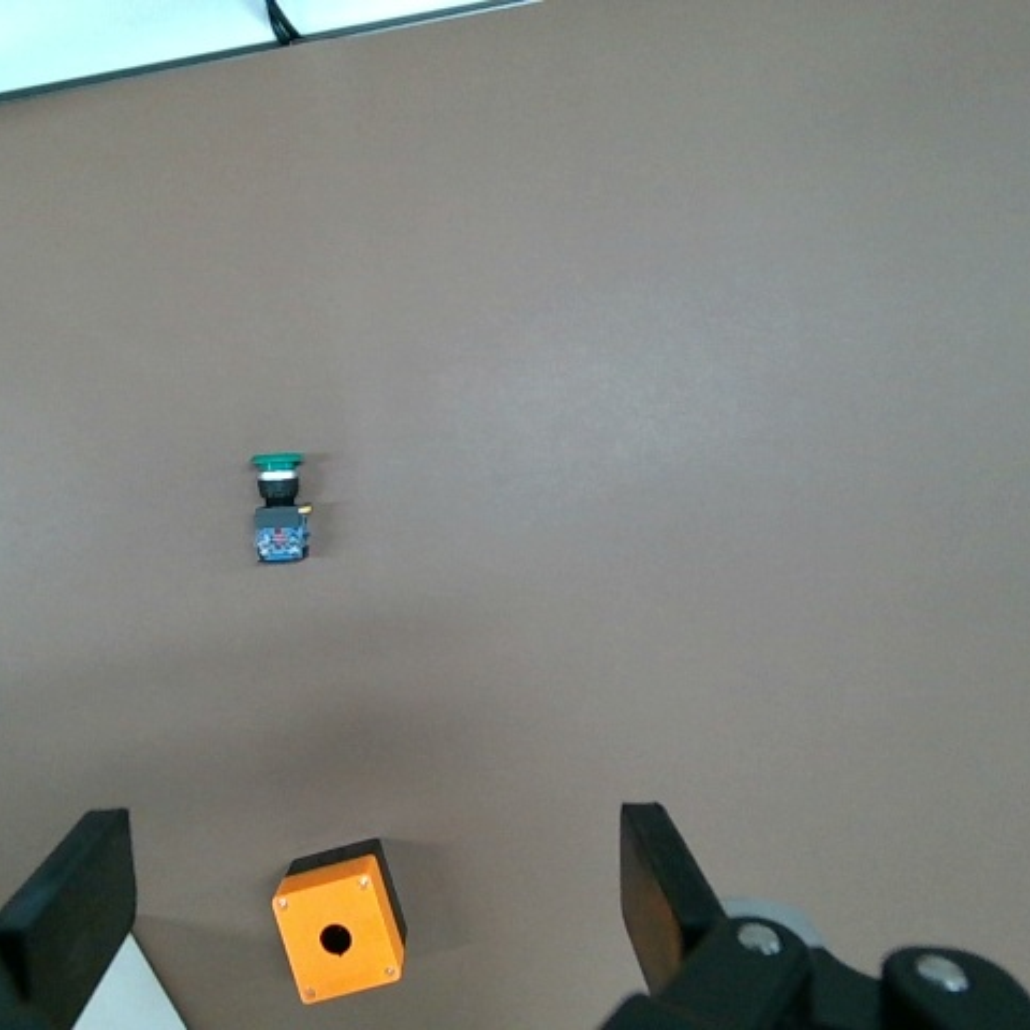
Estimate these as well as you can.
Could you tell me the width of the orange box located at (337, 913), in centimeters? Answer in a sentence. The span of the orange box located at (337, 913) from edge to edge is 8.2 centimeters.
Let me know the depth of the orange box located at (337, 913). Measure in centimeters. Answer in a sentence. The orange box located at (337, 913) is at a depth of 56.6 centimeters.
